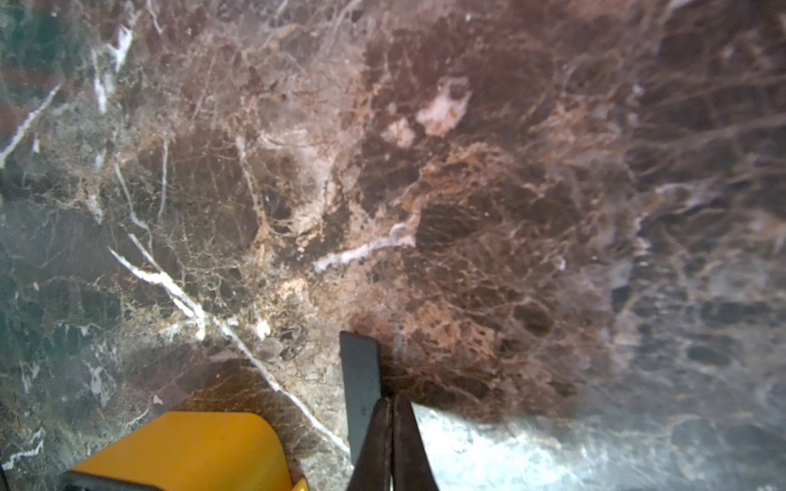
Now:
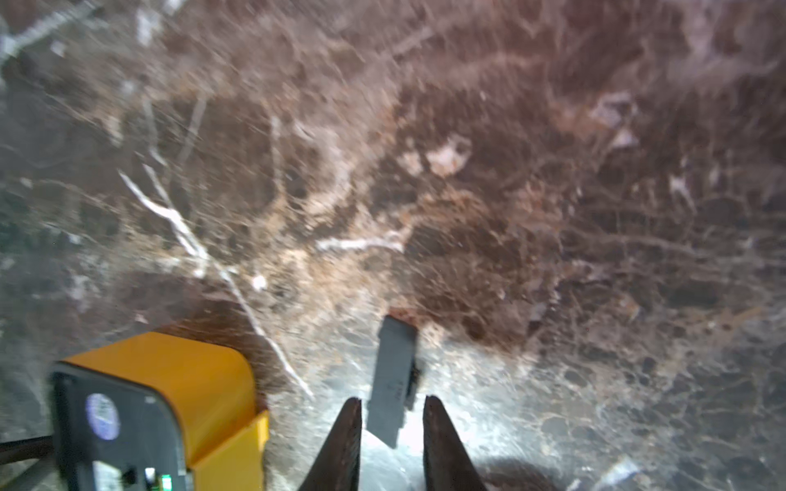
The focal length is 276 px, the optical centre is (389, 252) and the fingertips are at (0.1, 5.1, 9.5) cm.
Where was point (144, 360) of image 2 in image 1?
[152, 452]
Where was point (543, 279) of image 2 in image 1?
[617, 226]
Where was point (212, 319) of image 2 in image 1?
[224, 383]
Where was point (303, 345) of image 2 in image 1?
[326, 391]
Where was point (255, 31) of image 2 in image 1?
[198, 52]
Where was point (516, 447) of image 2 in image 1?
[640, 473]
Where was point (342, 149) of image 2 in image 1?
[317, 145]
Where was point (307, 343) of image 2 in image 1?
[329, 388]
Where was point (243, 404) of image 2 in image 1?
[273, 478]
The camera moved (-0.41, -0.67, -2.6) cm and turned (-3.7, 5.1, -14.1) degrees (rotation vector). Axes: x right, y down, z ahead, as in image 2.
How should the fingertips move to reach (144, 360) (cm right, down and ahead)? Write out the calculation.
Match in image 1: (152, 452)
Lens distortion: small
With the camera's turn undone = (152, 452) rotated by (3.7, -5.1, 14.1) degrees = (73, 374)
Shift in x = 73 - 144 = -71 px
Pixels from centre = 73 - 389 = -316 px
Depth = (focal length * move right - pixels from centre * move ahead) / shift = (276 * (-0.41) - (-316) * (-2.6)) / (-71) = (-113.16 - 821.6) / (-71) = -934.76 / (-71) = 13.2 cm
Right of the camera ~ -11.8 cm
Down from the camera ~ 4.8 cm
Offset = (right, down, depth) - fingertips = (-11.8, 4.8, 13.2) - (0.1, 5.1, 9.5) = (-11.9, -0.3, 3.7) cm
Between the fingers? no
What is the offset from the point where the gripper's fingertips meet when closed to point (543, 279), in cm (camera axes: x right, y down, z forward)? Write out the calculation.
Match in image 1: (617, 226)
Lens distortion: small
With the camera's turn undone = (617, 226) rotated by (3.7, -5.1, 14.1) degrees = (580, 260)
Shift in x = 580 - 543 = 37 px
Pixels from centre = 580 - 389 = 191 px
Depth = (focal length * move right - pixels from centre * move ahead) / shift = (276 * (-0.41) - 191 * (-2.6)) / 37 = (-113.16 - (-496.6)) / 37 = 383.44 / 37 = 10.4 cm
Right of the camera = (x - centre x) * depth / focal length = (543 - 389) * 10.4 / 276 = 5.8 cm
Down from the camera = (y - centre y) * depth / focal length = (279 - 252) * 10.4 / 276 = 1.0 cm
Offset = (right, down, depth) - fingertips = (5.8, 1.0, 10.4) - (0.1, 5.1, 9.5) = (5.7, -4.1, 0.9) cm
Between the fingers? no
